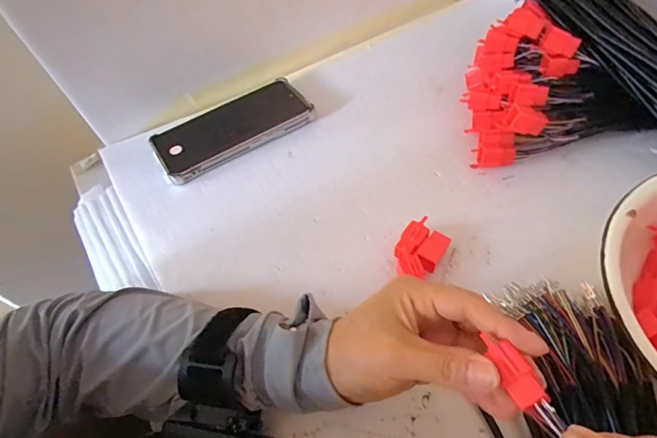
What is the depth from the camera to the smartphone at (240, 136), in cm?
44.6
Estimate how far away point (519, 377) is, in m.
0.196
